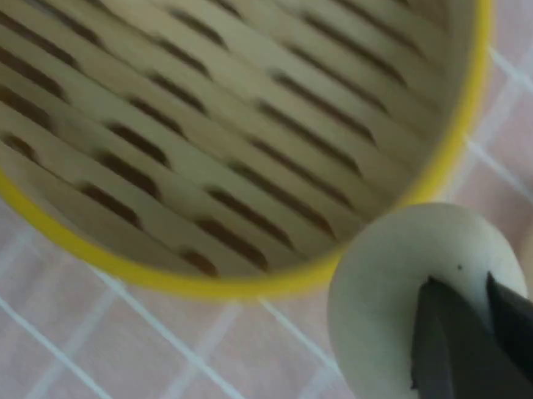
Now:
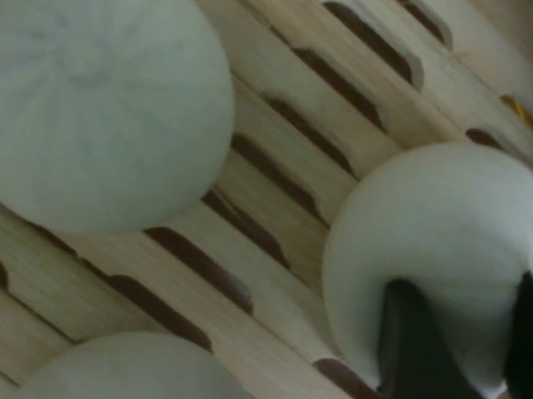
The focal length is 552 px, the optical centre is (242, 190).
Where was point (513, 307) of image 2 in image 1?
on the gripper
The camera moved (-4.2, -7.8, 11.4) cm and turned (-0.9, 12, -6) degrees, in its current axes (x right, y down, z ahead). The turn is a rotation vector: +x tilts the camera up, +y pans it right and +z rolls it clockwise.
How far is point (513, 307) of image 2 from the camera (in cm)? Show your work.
Match in image 1: it moves with the camera, so can't triangulate
Depth by eye ~ 10.1 cm
